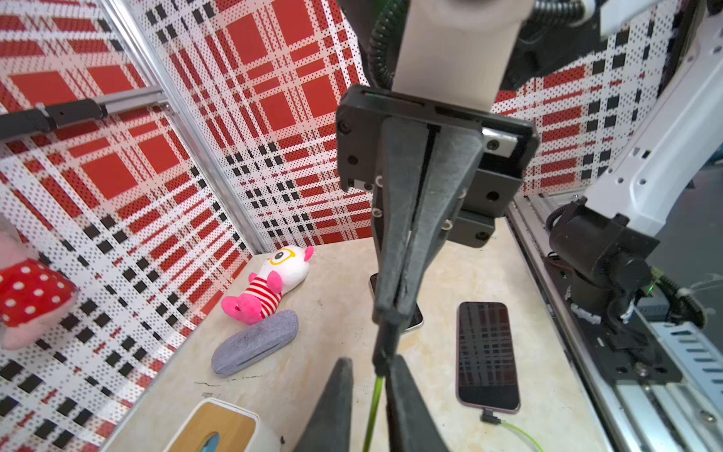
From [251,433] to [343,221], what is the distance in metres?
0.511

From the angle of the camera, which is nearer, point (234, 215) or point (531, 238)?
point (531, 238)

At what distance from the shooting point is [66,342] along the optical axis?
45.1 centimetres

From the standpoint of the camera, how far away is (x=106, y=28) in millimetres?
542

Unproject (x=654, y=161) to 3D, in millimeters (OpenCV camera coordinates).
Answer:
(295, -61, 254)

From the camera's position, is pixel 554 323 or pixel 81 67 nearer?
pixel 554 323

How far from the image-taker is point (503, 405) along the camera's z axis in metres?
0.307

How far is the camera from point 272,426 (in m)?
0.379

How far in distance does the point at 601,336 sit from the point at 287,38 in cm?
71.1

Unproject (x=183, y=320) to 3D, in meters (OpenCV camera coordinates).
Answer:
(-0.426, 0.212, 0.635)

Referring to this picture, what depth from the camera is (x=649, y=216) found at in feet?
0.850

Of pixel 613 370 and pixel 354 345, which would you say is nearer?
pixel 613 370

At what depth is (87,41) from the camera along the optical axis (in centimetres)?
50.8

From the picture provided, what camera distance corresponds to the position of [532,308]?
0.393 meters

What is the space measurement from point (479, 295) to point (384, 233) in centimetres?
40.8

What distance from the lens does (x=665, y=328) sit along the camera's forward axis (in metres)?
0.315

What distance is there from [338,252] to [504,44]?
605 mm

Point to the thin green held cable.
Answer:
(372,410)
